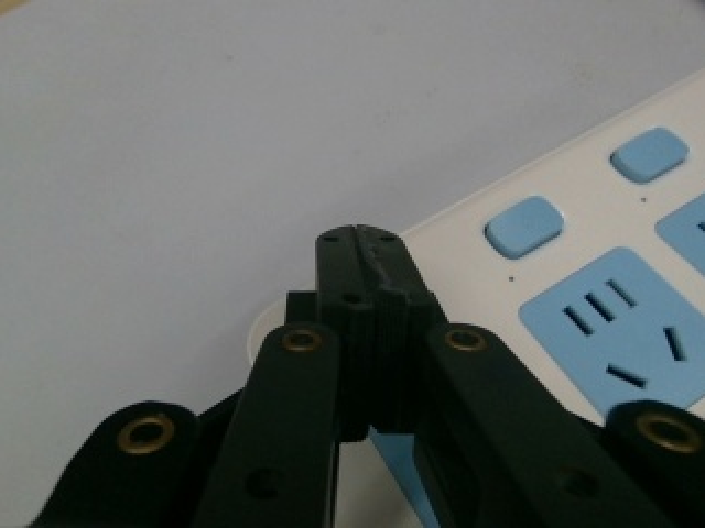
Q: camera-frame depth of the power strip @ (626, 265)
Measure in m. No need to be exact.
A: 0.12 m.
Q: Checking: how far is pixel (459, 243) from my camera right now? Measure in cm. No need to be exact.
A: 12 cm.
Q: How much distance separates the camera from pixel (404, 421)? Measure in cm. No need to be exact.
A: 8 cm.
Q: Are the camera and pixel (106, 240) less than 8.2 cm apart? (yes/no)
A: No.
